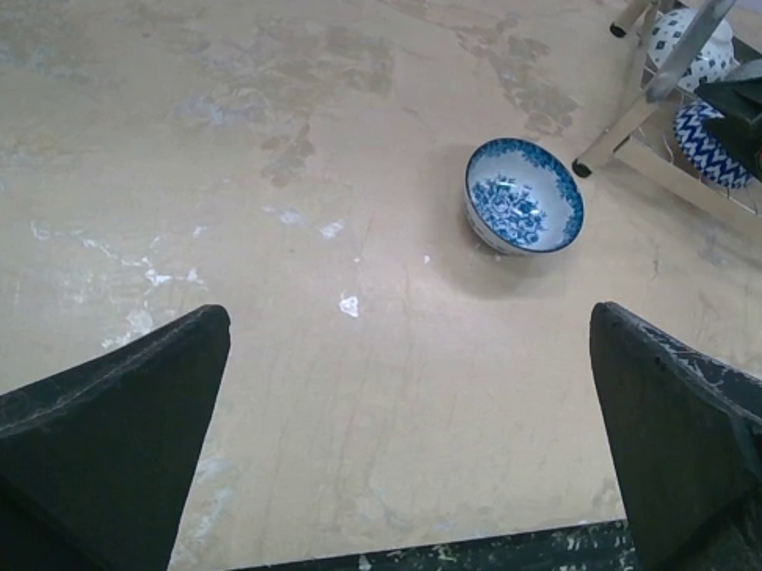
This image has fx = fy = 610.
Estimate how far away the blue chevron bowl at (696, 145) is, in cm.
65.6
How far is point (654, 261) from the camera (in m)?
0.645
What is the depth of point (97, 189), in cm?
46.8
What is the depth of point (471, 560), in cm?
45.0
